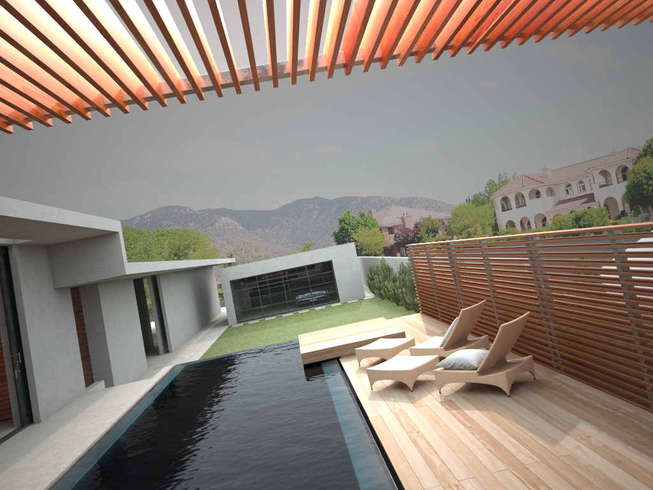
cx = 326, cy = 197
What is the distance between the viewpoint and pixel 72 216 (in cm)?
948

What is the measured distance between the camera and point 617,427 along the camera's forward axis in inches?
197

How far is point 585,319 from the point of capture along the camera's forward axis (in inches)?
239

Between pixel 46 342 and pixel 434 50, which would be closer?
pixel 434 50

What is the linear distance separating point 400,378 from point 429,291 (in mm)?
5575

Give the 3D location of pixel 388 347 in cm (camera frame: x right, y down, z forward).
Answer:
(101, 245, 923)

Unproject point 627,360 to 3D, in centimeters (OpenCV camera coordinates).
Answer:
(290, 157, 543)

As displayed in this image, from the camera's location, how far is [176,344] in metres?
22.2

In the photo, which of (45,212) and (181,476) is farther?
(45,212)

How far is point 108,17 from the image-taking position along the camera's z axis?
7.55 ft

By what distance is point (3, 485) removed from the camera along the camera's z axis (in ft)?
22.6

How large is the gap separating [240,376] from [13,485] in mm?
4526

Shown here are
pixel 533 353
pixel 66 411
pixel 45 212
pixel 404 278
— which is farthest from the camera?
pixel 404 278

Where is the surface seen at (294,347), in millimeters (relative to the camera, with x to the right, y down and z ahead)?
(-723, 3426, 12900)

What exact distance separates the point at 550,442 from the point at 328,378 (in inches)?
184

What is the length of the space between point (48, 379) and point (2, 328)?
52.9 inches

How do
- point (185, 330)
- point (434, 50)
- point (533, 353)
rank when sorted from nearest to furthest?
1. point (434, 50)
2. point (533, 353)
3. point (185, 330)

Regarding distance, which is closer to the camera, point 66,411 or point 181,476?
point 181,476

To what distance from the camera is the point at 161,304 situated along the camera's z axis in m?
21.4

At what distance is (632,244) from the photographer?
5.01m

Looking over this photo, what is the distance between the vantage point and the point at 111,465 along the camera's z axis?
6.87 metres

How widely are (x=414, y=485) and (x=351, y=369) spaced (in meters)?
4.82

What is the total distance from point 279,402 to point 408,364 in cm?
199
